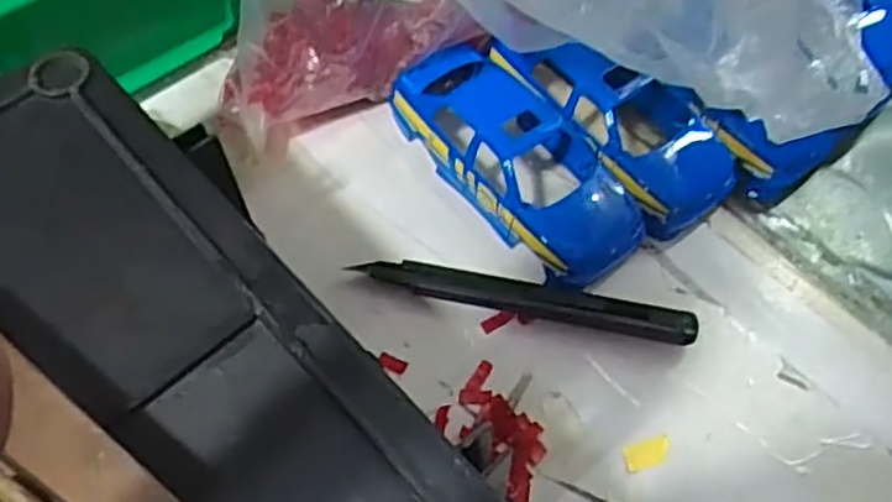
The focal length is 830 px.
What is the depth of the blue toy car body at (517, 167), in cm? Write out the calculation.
Edge pixels: (420, 61), (621, 264)
Real size ≈ 12.7 cm
Size in the image = √((621 - 420)² + (264 - 61)²) = 286 px
Distance = focal length × real size / size in the image = 830 × 12.7 / 286 = 36.9 cm
